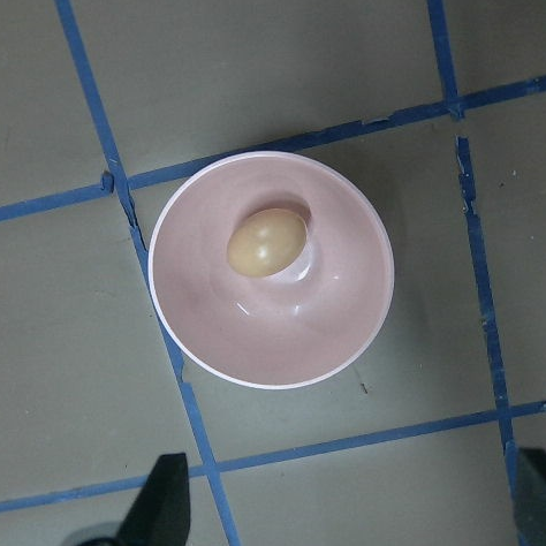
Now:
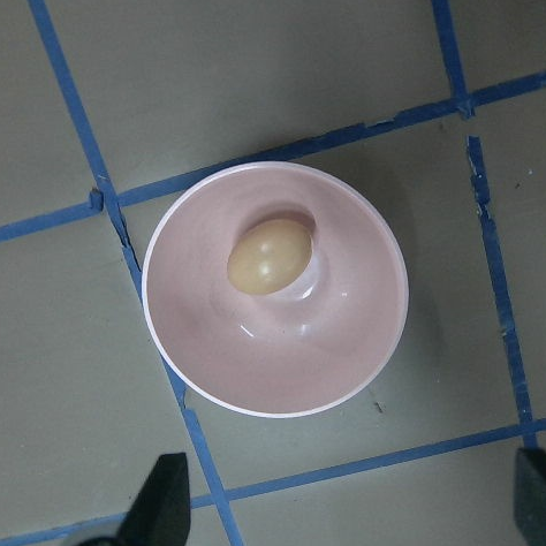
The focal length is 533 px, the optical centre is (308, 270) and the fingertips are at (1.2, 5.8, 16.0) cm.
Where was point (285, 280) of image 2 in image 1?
[281, 264]
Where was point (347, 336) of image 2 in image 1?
[336, 318]
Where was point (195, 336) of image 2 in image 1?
[195, 313]
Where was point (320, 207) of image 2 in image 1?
[316, 197]
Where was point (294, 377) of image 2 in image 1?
[286, 353]
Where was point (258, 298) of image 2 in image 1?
[255, 280]
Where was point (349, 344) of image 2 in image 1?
[338, 325]
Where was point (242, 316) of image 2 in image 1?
[239, 295]
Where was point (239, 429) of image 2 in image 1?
[232, 400]
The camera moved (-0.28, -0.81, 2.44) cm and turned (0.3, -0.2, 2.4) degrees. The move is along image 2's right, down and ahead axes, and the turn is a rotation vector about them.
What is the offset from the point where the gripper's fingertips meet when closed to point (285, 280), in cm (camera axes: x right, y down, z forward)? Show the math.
In image 1: (281, 264)
Lens distortion: small, but the point shifts too little to triangulate reliably
Depth by eye ~ 33.0 cm
Right of the camera = (x - centre x) * depth / focal length = (285 - 308) * 33.0 / 533 = -1.4 cm
Down from the camera = (y - centre y) * depth / focal length = (280 - 270) * 33.0 / 533 = 0.6 cm
Offset = (right, down, depth) - fingertips = (-1.4, 0.6, 33.0) - (1.2, 5.8, 16.0) = (-2.6, -5.2, 17.0) cm
Between the fingers? no
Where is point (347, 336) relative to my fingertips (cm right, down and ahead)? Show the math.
In image 1: (336, 318)
Lens distortion: small
Without the rotation = (336, 318) rotated by (-0.3, 0.2, -2.4) degrees = (340, 320)
Disparity in y = 320 - 336 = -16 px
Pixels from centre = 320 - 270 = 50 px
Depth = (focal length * move down - pixels from centre * move ahead) / disparity = (533 * (-0.81) - 50 * 2.44) / (-16) = (-431.73 - 122) / (-16) = -553.73 / (-16) = 34.6 cm
Right of the camera = (x - centre x) * depth / focal length = (347 - 308) * 34.6 / 533 = 2.5 cm
Down from the camera = (y - centre y) * depth / focal length = (336 - 270) * 34.6 / 533 = 4.3 cm
Offset = (right, down, depth) - fingertips = (2.5, 4.3, 34.6) - (1.2, 5.8, 16.0) = (1.3, -1.5, 18.6) cm
Between the fingers? no
